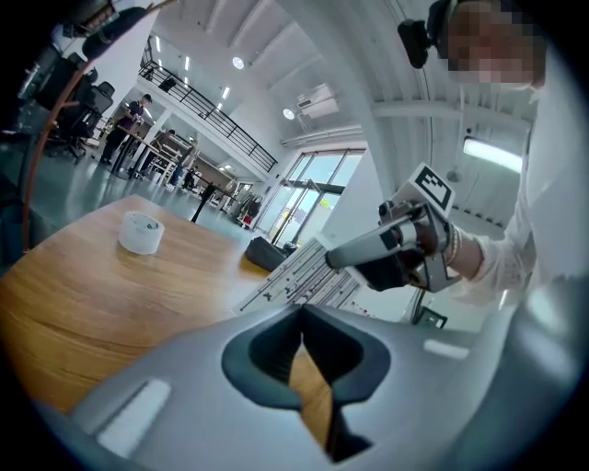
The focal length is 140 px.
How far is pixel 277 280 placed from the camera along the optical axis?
0.485 feet

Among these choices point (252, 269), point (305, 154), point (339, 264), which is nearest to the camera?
point (339, 264)

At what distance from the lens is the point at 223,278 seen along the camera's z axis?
15.10 inches

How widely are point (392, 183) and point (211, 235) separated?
114.46 inches

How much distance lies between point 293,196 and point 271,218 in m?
1.107

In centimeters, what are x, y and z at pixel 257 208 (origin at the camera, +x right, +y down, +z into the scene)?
(-149.0, -99.6, 502.1)

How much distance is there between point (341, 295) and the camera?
0.149 meters

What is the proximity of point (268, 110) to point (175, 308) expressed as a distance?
22.499 feet

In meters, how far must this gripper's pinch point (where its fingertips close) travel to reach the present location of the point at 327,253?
0.063

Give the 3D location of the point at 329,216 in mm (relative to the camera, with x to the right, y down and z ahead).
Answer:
(816, -458, 3388)

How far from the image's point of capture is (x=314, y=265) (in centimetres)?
15.5

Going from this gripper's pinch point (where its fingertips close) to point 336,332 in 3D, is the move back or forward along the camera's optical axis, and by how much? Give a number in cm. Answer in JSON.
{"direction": "back", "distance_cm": 4.2}

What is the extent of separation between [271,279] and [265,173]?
6606 mm

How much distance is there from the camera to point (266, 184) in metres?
5.794

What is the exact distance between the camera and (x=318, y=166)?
4.891 metres

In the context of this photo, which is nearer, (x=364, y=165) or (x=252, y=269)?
(x=252, y=269)

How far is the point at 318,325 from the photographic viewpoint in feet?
0.264

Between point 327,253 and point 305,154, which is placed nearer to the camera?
point 327,253

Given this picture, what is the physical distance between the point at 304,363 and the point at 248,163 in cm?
630.6

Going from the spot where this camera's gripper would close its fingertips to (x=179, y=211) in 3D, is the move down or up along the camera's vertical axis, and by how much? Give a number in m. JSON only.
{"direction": "up", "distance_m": 0.523}

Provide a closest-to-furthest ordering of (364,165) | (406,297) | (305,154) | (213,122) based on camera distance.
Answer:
(406,297)
(364,165)
(213,122)
(305,154)

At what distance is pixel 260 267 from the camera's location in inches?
26.92

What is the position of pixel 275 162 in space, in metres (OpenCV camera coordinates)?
(-1.028, -3.478, 6.152)

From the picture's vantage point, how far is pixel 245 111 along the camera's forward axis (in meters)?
4.167

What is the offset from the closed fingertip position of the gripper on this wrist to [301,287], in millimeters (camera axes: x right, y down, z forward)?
(-3, 5, 38)

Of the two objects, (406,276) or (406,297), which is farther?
(406,297)

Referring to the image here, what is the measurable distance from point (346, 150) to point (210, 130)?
4936 millimetres
